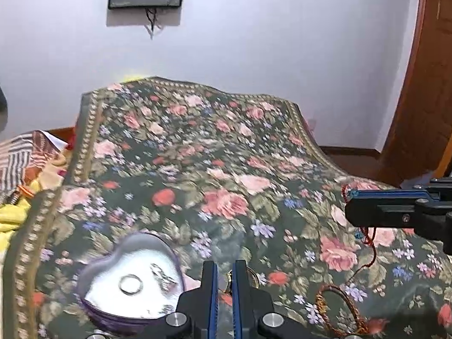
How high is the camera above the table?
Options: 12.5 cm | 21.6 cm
21.6 cm
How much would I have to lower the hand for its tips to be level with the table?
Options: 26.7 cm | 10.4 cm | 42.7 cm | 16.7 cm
10.4 cm
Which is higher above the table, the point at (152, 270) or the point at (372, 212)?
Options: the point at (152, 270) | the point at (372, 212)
the point at (372, 212)
